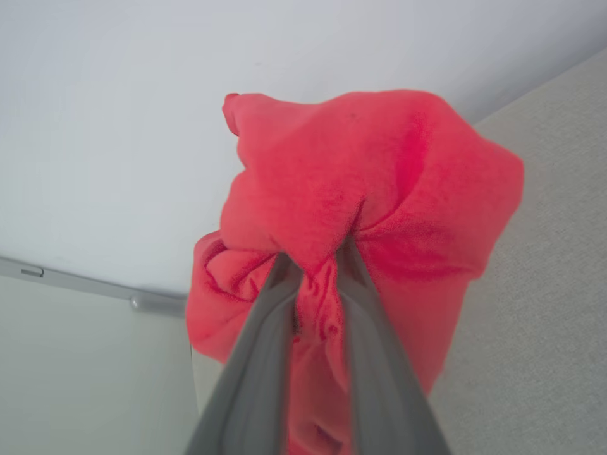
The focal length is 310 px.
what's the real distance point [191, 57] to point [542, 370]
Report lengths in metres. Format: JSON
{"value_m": 0.512}
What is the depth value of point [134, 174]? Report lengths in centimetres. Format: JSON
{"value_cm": 50.9}
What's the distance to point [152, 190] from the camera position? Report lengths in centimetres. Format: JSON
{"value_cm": 54.6}
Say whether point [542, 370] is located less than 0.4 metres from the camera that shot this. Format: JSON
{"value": true}
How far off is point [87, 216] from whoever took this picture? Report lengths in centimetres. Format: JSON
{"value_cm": 55.3}
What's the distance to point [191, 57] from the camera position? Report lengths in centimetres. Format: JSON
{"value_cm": 38.7}
